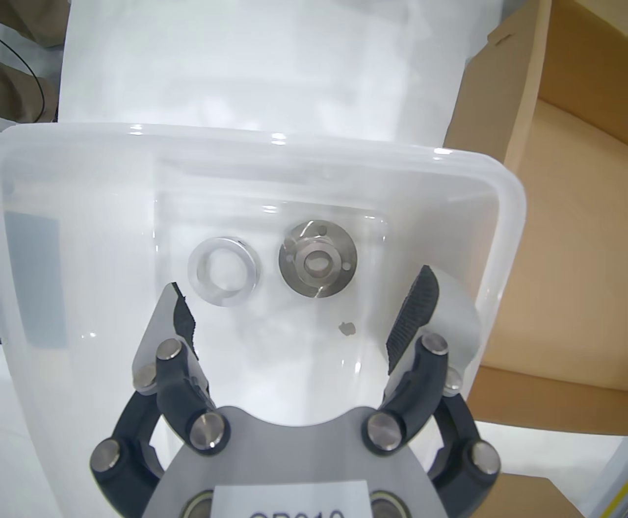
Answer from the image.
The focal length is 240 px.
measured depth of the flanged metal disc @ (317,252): 18 centimeters
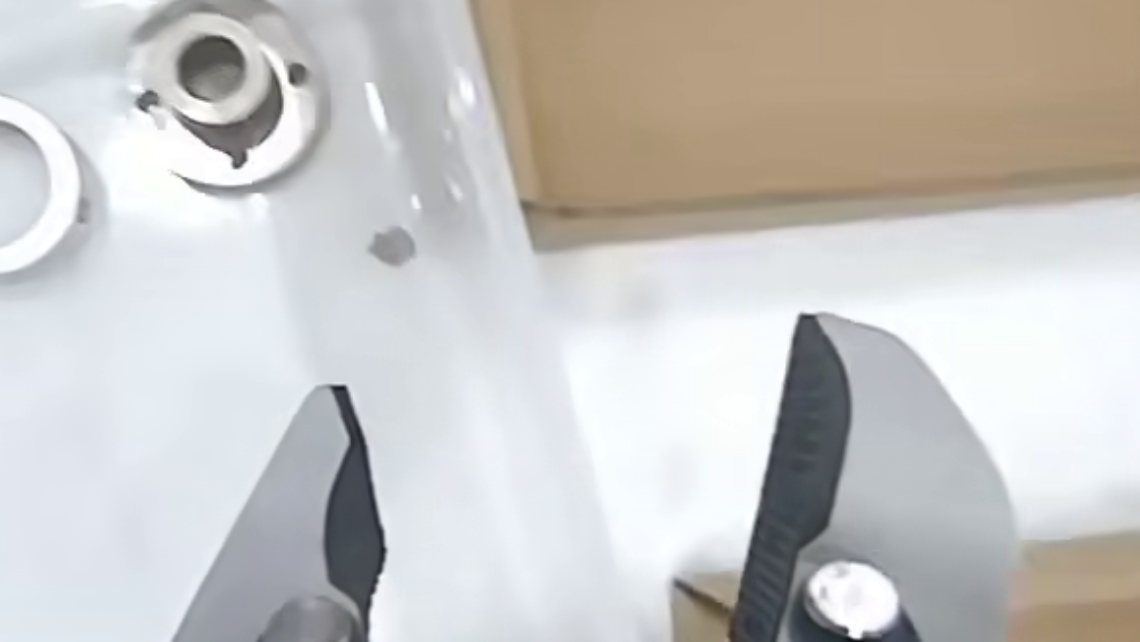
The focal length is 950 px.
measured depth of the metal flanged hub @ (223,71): 28 centimeters
